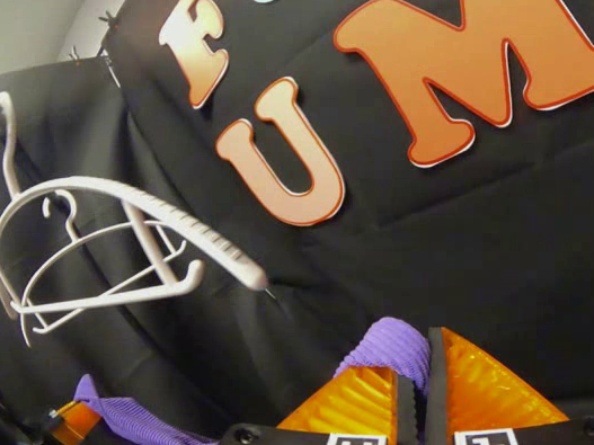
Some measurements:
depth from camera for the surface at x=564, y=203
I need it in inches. 18.8 inches
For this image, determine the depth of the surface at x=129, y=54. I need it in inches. 38.5 inches
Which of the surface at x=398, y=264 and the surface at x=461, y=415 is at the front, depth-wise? the surface at x=461, y=415
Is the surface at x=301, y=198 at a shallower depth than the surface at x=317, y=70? no
